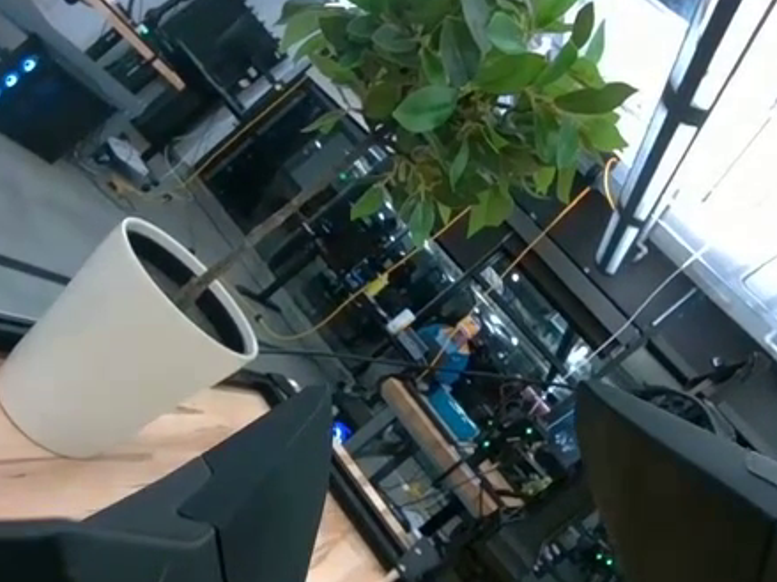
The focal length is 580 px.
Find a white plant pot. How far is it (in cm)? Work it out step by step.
Position in the image: (119, 345)
Edges: (35, 441), (205, 270)
Apparent size = sqrt((205 - 35)**2 + (441 - 270)**2) = 241 px
Physical size ~ 16.1 cm
Depth = focal length * physical size / apparent size = 580 * 16.1 / 241 = 38.7 cm
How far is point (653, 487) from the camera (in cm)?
7.8
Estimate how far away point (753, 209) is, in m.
3.812
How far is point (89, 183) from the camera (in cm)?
373.2
